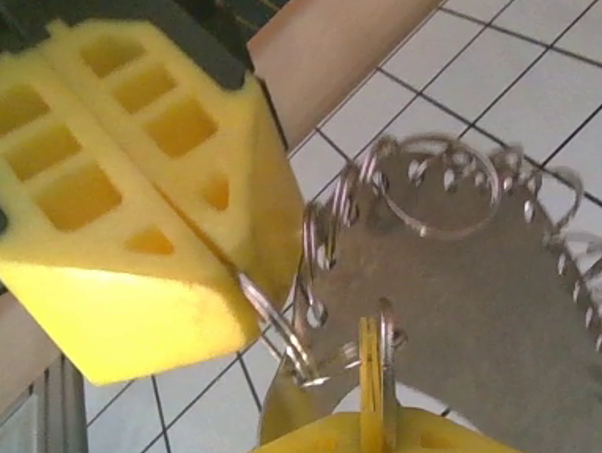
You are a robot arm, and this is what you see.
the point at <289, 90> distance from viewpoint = 76.7 centimeters
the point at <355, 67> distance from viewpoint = 77.3 centimeters
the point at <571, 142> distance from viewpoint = 46.3 centimeters
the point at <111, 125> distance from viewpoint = 10.4 centimeters
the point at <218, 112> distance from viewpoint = 10.4 centimeters
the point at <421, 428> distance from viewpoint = 8.2 centimeters
